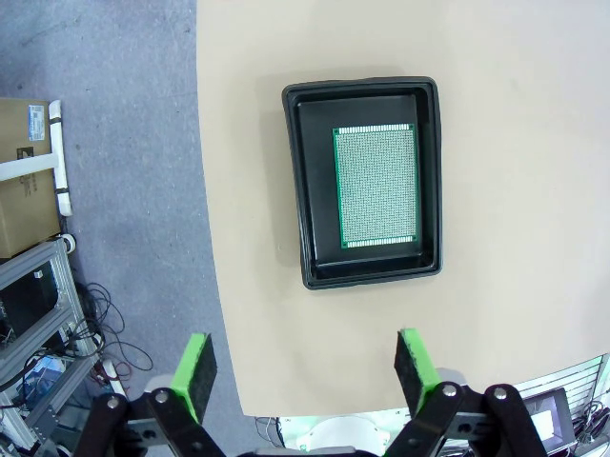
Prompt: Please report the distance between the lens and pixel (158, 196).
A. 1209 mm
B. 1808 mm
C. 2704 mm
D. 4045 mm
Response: A

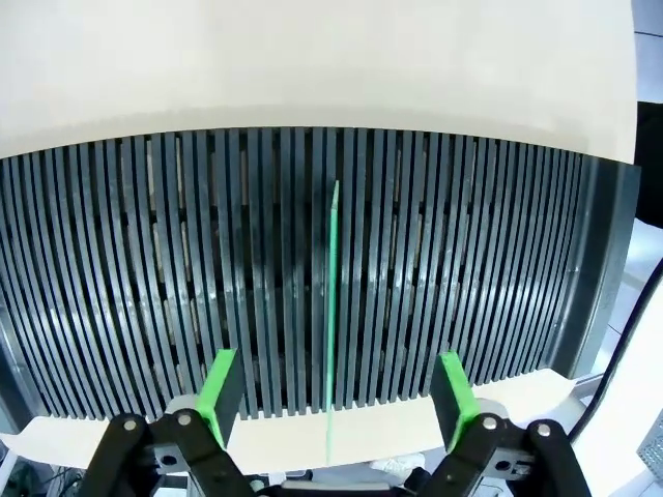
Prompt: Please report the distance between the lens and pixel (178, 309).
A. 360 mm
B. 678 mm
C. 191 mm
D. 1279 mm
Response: C

